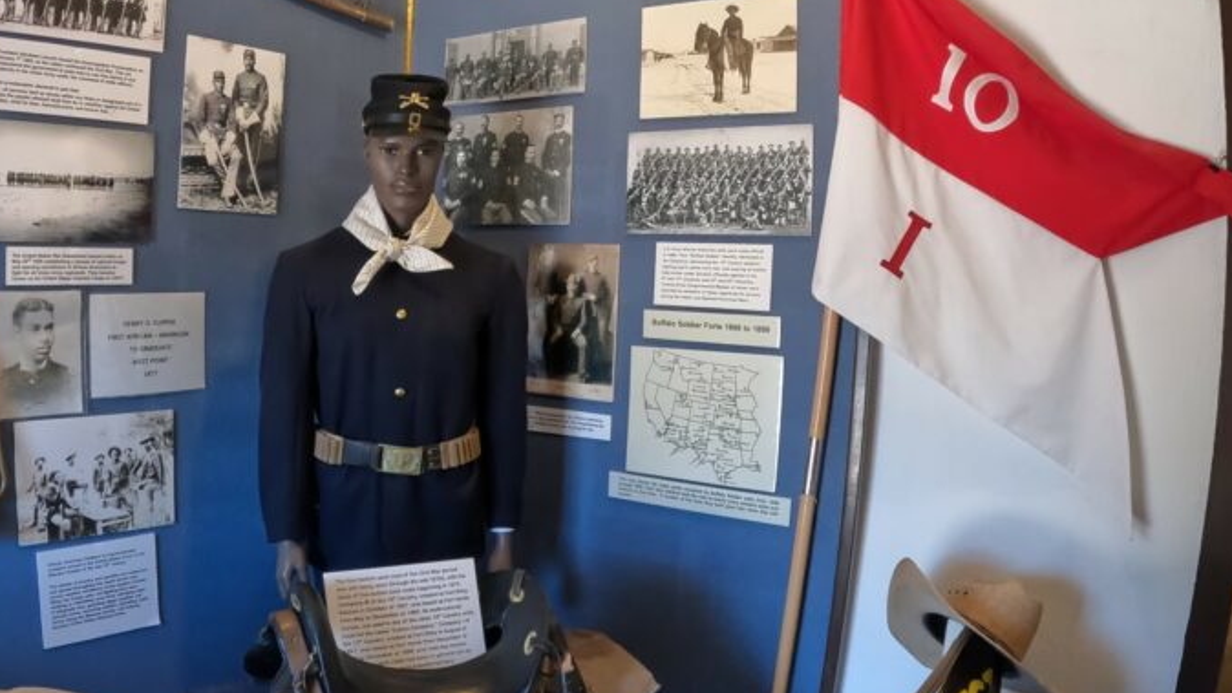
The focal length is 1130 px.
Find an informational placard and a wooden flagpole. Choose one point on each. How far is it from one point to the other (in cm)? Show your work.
Informational placard: pixel (699, 498), depth ≈ 233.5 cm
Wooden flagpole: pixel (814, 470), depth ≈ 218.6 cm
Gap in the image plane ≈ 20.0 cm
Depth gap = 233.5 - 218.6 = 14.9 cm
Total distance = √(gap in the image plane² + depth gap²) = √(20.0² + 14.9²) = 24.9 cm
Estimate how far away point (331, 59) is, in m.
2.560
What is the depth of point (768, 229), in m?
2.245
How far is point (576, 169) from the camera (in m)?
2.476
